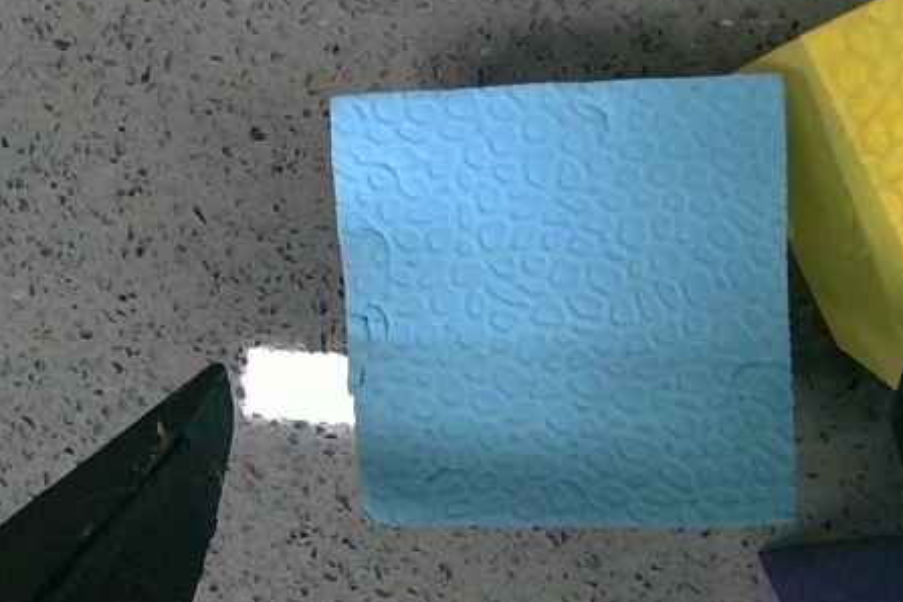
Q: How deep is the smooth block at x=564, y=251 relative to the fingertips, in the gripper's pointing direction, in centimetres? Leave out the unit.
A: 1.0
